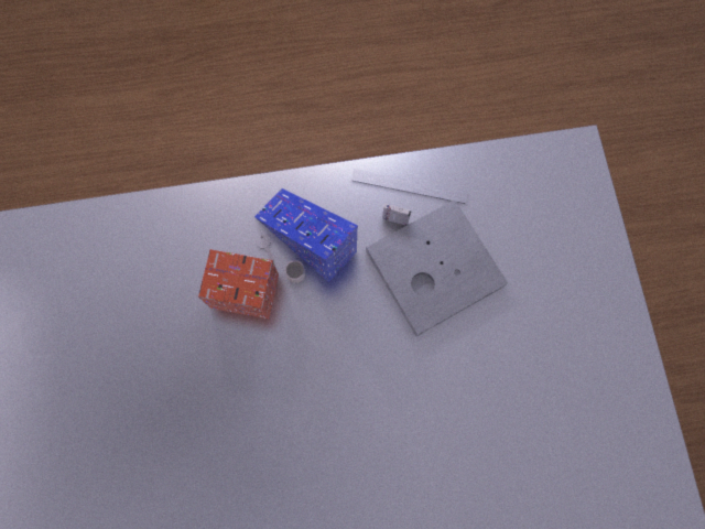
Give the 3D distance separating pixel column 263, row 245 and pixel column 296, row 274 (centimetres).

7.1

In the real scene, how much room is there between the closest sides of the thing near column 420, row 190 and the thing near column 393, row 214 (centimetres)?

4.6

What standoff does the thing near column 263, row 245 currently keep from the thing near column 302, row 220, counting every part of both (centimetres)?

0.9

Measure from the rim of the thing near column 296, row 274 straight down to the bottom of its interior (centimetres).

2.0

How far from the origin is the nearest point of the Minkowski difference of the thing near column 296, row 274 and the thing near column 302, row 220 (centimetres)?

0.9

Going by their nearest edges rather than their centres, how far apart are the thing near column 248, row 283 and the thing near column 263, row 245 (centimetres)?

1.6

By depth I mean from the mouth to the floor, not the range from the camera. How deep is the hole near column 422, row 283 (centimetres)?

1.3

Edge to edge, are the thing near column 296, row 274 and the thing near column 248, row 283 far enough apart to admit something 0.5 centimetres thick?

Yes.

